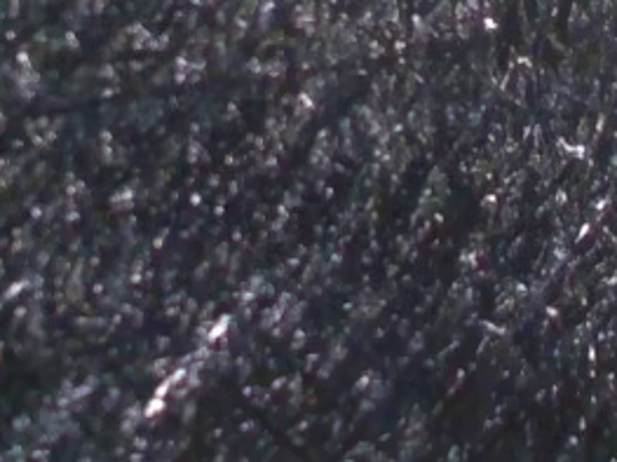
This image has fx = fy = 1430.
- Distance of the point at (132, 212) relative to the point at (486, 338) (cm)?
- approx. 6 cm
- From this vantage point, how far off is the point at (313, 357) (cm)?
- approx. 22 cm
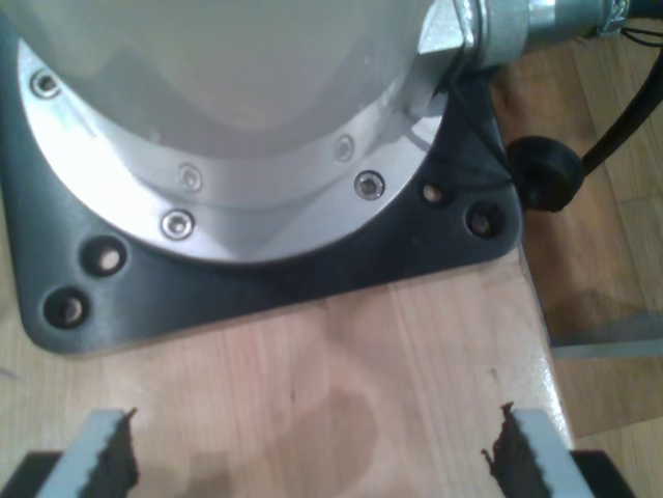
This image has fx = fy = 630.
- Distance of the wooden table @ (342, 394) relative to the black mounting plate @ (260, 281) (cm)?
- approx. 5 cm
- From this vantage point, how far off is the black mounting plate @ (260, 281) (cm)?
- approx. 17 cm
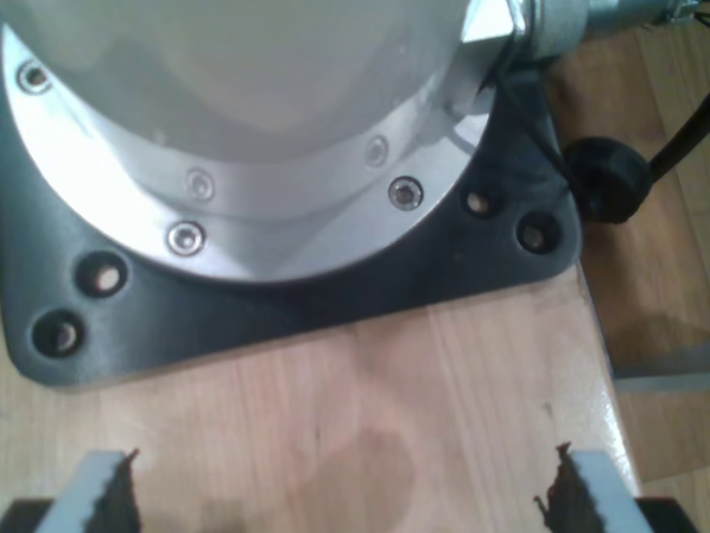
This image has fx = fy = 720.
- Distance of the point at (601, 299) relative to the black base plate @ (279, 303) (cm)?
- approx. 91 cm
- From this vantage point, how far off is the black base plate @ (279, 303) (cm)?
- approx. 17 cm
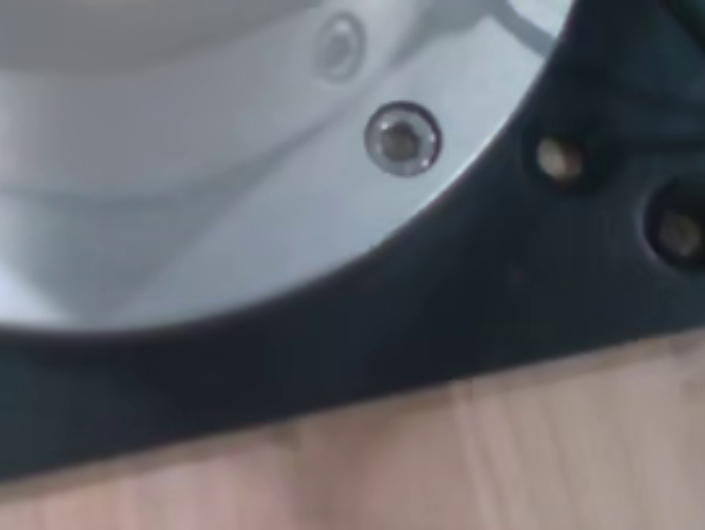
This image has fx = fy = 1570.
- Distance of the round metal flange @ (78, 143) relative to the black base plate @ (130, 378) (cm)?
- approx. 6 cm
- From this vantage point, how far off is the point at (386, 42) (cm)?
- approx. 12 cm
